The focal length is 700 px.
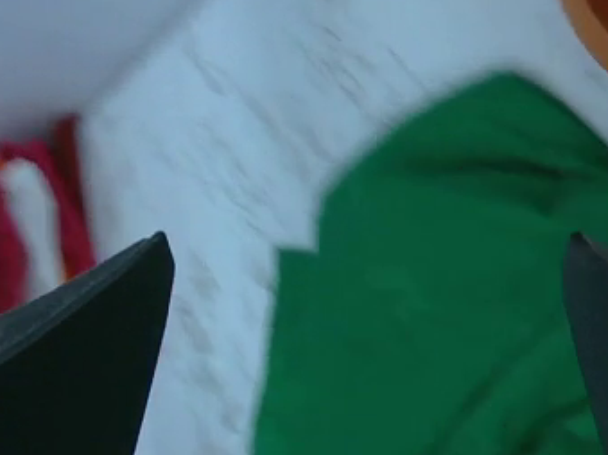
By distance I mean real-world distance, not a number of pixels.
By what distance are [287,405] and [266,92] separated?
0.828ft

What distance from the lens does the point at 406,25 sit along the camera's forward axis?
18.96 inches

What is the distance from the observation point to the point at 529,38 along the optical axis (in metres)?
0.409

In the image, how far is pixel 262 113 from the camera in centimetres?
59.1

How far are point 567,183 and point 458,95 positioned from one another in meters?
0.099

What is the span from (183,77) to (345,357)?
327mm

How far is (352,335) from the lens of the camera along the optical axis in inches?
19.76

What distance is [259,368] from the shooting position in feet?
1.901

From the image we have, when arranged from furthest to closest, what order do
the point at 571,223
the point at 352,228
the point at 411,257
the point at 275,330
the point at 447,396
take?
the point at 275,330 > the point at 352,228 > the point at 411,257 > the point at 447,396 > the point at 571,223

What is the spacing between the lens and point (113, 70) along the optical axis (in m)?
0.756

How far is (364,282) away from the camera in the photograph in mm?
496

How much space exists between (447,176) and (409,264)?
0.217 feet

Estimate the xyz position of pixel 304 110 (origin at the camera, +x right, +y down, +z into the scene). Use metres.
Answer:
(0.001, -0.094, 0.555)

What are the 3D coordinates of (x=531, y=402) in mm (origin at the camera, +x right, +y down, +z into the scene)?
(122, 93, 374)

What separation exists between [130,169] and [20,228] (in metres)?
0.118

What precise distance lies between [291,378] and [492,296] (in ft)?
0.639

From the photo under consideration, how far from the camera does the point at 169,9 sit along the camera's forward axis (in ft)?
2.204

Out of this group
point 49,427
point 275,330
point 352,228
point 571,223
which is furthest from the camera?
point 275,330

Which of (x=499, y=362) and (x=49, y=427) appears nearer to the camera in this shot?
(x=49, y=427)

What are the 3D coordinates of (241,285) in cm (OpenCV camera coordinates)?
(-5.1, 4.8, 60.2)

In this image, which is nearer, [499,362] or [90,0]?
[499,362]

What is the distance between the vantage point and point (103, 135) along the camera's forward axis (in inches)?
31.18

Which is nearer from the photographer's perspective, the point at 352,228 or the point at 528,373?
the point at 528,373
